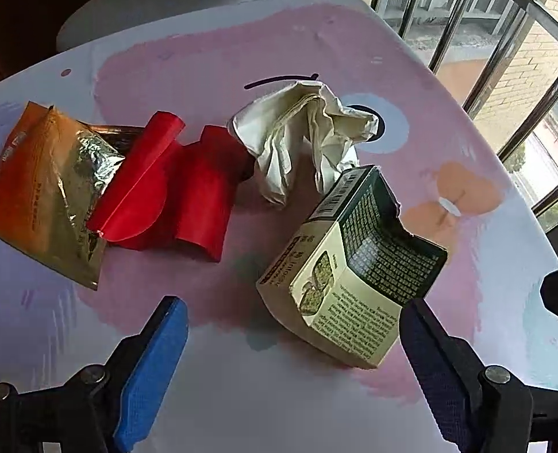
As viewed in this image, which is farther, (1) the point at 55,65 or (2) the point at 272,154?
(1) the point at 55,65

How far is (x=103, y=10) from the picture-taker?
0.704 metres

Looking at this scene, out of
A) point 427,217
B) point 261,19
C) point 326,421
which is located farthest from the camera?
point 261,19

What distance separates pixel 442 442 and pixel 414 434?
2.4 cm

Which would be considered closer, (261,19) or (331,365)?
(331,365)

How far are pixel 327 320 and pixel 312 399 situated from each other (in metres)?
0.059

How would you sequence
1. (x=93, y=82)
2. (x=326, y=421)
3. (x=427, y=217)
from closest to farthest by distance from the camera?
(x=326, y=421)
(x=427, y=217)
(x=93, y=82)

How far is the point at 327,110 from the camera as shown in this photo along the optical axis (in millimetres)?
223

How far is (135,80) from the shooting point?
1.054ft

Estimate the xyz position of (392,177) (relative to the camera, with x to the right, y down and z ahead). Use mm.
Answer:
(94, -40, 282)

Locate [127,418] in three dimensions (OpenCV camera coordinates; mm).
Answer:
(-34, 43, 66)

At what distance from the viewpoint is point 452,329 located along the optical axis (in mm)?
228

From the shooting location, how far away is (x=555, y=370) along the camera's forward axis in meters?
0.210

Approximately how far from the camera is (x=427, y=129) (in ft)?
1.009

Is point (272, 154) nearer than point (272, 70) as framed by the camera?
Yes

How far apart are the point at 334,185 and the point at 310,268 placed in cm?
6.2

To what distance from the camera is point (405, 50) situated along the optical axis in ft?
1.190

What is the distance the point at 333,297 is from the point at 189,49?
0.306 metres

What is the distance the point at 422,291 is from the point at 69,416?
0.206m

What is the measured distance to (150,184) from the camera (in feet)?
0.753

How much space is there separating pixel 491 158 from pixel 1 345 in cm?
46.8

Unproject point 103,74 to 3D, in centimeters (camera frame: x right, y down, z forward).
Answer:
(-19.3, -16.3, 32.5)

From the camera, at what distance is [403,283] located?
21.5 cm
